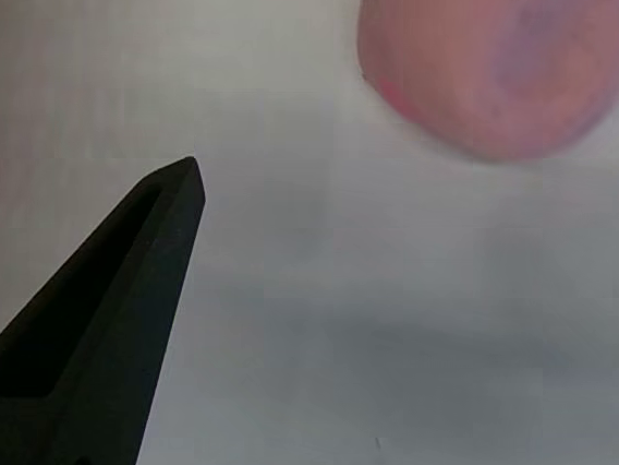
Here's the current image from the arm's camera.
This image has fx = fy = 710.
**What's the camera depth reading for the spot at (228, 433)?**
The camera is 23.8 cm from the spot at (228, 433).

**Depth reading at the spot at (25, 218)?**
22.3 cm or so.

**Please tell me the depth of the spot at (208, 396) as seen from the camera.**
I'd estimate 23.5 cm.

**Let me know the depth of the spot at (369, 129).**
The spot at (369, 129) sits about 21.3 cm away.

